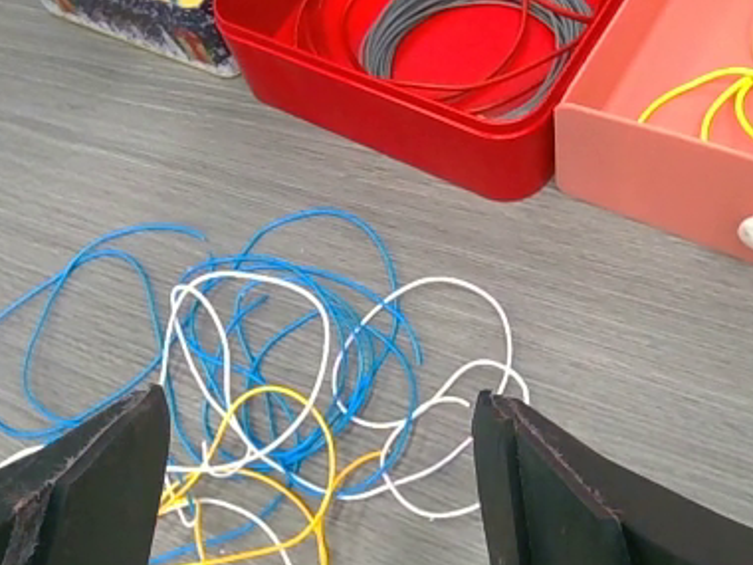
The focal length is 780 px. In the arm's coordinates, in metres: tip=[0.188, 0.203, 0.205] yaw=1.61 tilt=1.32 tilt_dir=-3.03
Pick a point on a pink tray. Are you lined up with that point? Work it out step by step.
Pink tray: pixel (730, 197)
Spot straight below the gripper: (455, 558)
Gap right in the picture ≈ 0.122 m
Gap up in the picture ≈ 0.127 m
Picture right, in the arm's axes = (cos(yaw), sin(yaw)) = (cos(1.61), sin(1.61)) = (-0.039, 0.999)
Picture up, in the arm's axes = (-sin(yaw), cos(yaw)) = (-0.999, -0.039)
Move = gap right * picture right + gap up * picture up = 0.122 * (-0.039, 0.999) + 0.127 * (-0.999, -0.039) = (-0.132, 0.117) m
New position = tip + move = (0.188, 0.203) + (-0.132, 0.117) = (0.056, 0.320) m
Length of the move = sqrt((-0.132)^2 + 0.117^2) = 0.176 m
Lined up (within 0.02 m)? 0.176 >= 0.02, so no
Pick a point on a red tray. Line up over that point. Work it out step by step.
Red tray: pixel (353, 100)
Spot straight below the gripper: (455, 558)
Gap right in the picture ≈ -0.029 m
Gap up in the picture ≈ 0.205 m
Picture right, in the arm's axes = (cos(yaw), sin(yaw)) = (cos(1.61), sin(1.61)) = (-0.039, 0.999)
Picture up, in the arm's axes = (-sin(yaw), cos(yaw)) = (-0.999, -0.039)
Move = gap right * picture right + gap up * picture up = -0.029 * (-0.039, 0.999) + 0.205 * (-0.999, -0.039) = (-0.204, -0.037) m
New position = tip + move = (0.188, 0.203) + (-0.204, -0.037) = (-0.016, 0.166) m
Length of the move = sqrt((-0.204)^2 + (-0.037)^2) = 0.207 m
Already lined up (within 0.02 m)? 0.207 >= 0.02, so no
